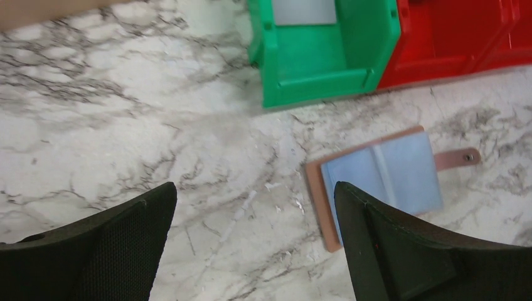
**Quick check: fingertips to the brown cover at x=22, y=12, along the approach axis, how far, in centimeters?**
15 cm

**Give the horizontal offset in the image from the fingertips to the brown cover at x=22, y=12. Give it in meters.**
0.19 m to the left

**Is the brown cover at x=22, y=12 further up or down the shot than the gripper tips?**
up

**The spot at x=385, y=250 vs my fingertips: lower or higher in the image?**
lower

